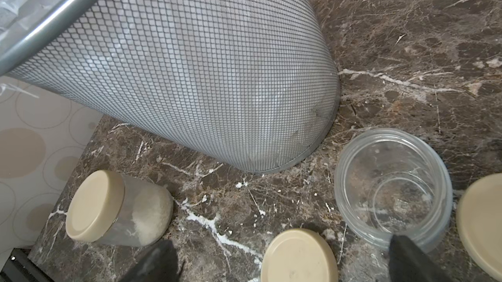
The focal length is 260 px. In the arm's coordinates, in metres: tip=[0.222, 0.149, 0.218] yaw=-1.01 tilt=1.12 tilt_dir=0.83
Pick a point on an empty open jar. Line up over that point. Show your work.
Empty open jar: at (392, 190)
Going straight down, the gripper lands at: (389, 275)
Error right in the image ≈ 0.018 m
Error up in the image ≈ 0.072 m
Image right, in the arm's axes = (cos(yaw), sin(yaw)) = (cos(-1.01), sin(-1.01)) = (0.532, -0.847)
Image up, in the arm's axes = (-sin(yaw), cos(yaw)) = (0.847, 0.532)
Move = error right × image right + error up × image up = 0.018 × (0.532, -0.847) + 0.072 × (0.847, 0.532) = (0.071, 0.023) m
New position = tip + move = (0.222, 0.149) + (0.071, 0.023) = (0.293, 0.172) m
Length of the move = √(0.071² + 0.023²) = 0.075 m
Lined up before the move (within 0.02 m)? 0.075 ≥ 0.02, so no
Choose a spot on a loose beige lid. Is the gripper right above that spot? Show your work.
Loose beige lid: at (299, 276)
Going straight down, the gripper lands at: (389, 275)
Error right in the image ≈ -0.085 m
Error up in the image ≈ -0.001 m
Image right, in the arm's axes = (cos(yaw), sin(yaw)) = (cos(-1.01), sin(-1.01)) = (0.532, -0.847)
Image up, in the arm's axes = (-sin(yaw), cos(yaw)) = (0.847, 0.532)
Move = error right × image right + error up × image up = -0.085 × (0.532, -0.847) + (-0.001) × (0.847, 0.532) = (-0.046, 0.071) m
New position = tip + move = (0.222, 0.149) + (-0.046, 0.071) = (0.176, 0.220) m
Length of the move = √((-0.046)² + 0.071²) = 0.085 m
Lined up (within 0.02 m)? 0.085 ≥ 0.02, so no
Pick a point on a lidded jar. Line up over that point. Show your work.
Lidded jar: at (117, 214)
Going straight down, the gripper lands at: (389, 275)
Error right in the image ≈ -0.302 m
Error up in the image ≈ 0.059 m
Image right, in the arm's axes = (cos(yaw), sin(yaw)) = (cos(-1.01), sin(-1.01)) = (0.532, -0.847)
Image up, in the arm's axes = (-sin(yaw), cos(yaw)) = (0.847, 0.532)
Move = error right × image right + error up × image up = -0.302 × (0.532, -0.847) + 0.059 × (0.847, 0.532) = (-0.111, 0.287) m
New position = tip + move = (0.222, 0.149) + (-0.111, 0.287) = (0.111, 0.436) m
Length of the move = √((-0.111)² + 0.287²) = 0.308 m
Lined up before the move (within 0.02 m)? 0.308 ≥ 0.02, so no
